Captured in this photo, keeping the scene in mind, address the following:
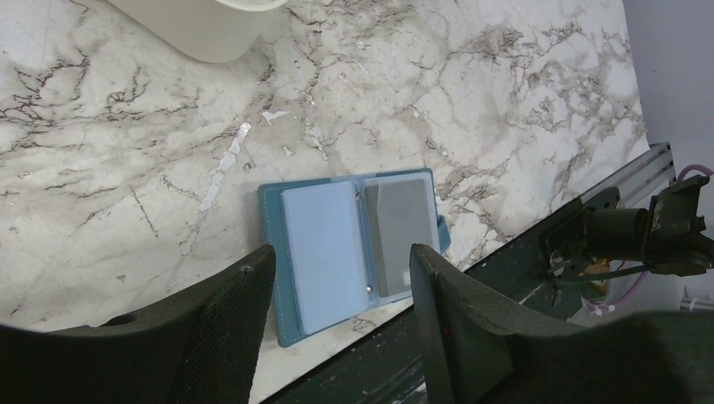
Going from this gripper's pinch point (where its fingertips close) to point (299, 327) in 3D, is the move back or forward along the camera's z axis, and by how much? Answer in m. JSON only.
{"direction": "forward", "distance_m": 0.085}

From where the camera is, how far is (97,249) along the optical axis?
19.0cm

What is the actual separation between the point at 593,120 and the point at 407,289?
0.395m

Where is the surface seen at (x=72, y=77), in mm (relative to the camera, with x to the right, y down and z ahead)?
(-149, -67, 187)

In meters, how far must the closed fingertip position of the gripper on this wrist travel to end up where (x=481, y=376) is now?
0.086

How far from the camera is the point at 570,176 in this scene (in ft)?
1.497

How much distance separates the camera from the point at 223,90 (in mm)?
229

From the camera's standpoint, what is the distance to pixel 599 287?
472 mm

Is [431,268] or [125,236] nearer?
[431,268]

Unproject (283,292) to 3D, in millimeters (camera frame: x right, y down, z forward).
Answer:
(-48, 53, 227)

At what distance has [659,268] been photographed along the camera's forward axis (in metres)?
0.380

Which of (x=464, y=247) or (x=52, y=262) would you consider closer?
(x=52, y=262)

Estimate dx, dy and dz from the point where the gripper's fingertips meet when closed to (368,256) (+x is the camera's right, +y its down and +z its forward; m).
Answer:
(0.013, 0.018, 0.121)

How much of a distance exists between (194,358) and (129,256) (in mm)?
153

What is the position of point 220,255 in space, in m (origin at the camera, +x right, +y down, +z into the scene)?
(-0.087, 0.030, 0.224)

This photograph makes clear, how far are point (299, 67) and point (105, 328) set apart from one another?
22.6 cm

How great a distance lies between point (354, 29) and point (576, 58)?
0.351 meters

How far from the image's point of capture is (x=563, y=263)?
0.418m

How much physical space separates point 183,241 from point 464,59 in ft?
0.979

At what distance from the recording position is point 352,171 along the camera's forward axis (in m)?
0.279

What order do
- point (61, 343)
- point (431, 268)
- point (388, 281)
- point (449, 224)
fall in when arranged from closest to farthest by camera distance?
point (61, 343) → point (431, 268) → point (388, 281) → point (449, 224)

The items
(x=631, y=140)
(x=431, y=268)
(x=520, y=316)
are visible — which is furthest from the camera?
(x=631, y=140)

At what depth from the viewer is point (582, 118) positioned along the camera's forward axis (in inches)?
18.79

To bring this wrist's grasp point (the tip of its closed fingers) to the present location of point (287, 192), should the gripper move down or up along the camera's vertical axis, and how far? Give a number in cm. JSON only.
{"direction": "up", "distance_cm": 2.8}

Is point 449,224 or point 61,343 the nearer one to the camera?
point 61,343

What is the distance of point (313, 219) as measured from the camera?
0.242m

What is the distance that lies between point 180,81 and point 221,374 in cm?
18.5
